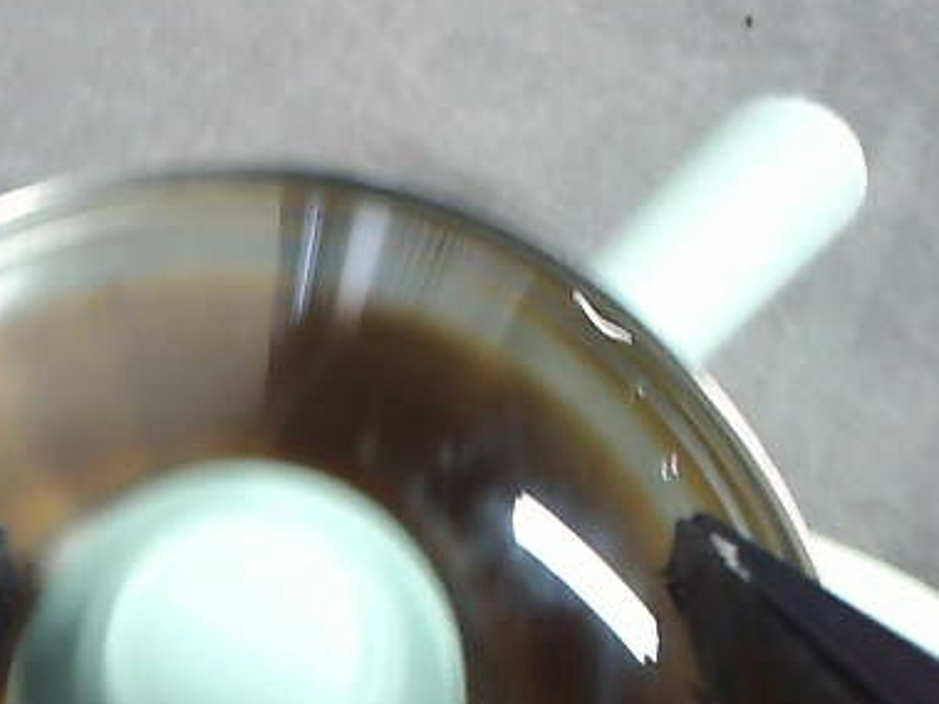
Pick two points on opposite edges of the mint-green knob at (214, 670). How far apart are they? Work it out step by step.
Physical span ~ 4.8 cm
Edge pixels: (11, 670), (464, 670)
Span in the image = 464 - 11 = 453 px
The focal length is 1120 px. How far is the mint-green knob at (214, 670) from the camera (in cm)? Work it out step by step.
Depth = focal length * physical span / span in the image = 1120 * 4.8 / 453 = 11.9 cm
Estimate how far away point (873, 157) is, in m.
0.368
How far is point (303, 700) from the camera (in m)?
0.109
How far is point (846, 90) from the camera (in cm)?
37.9
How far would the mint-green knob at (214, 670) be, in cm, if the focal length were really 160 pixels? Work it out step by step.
Depth = focal length * physical span / span in the image = 160 * 4.8 / 453 = 1.7 cm
